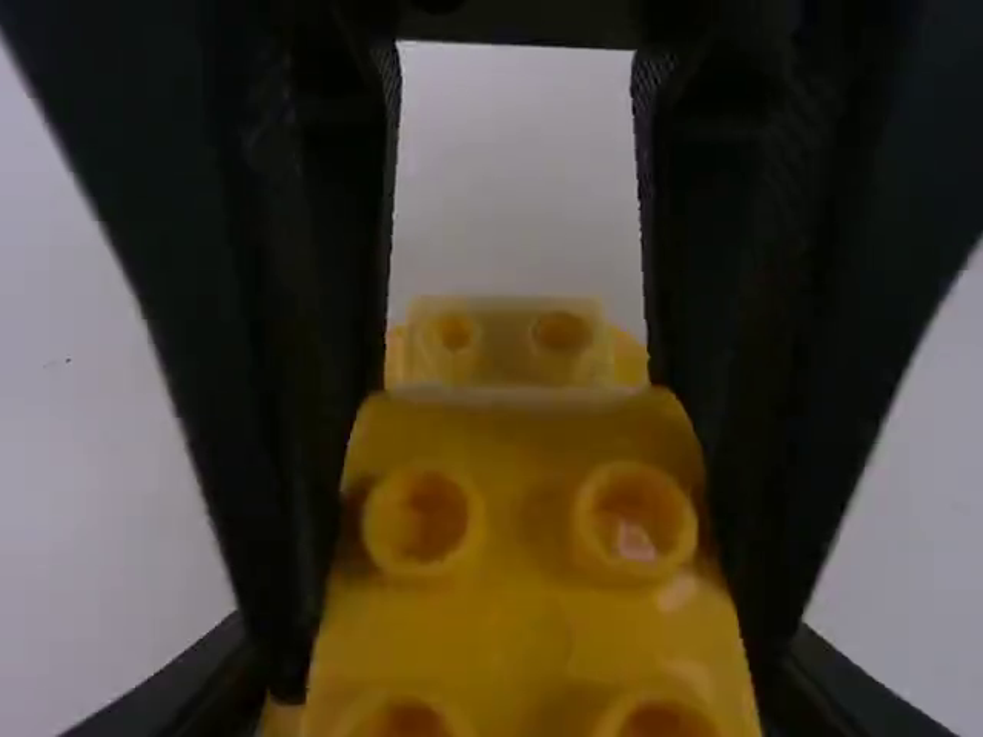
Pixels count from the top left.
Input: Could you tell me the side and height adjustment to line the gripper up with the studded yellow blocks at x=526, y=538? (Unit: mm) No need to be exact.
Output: 1 mm right, 37 mm up
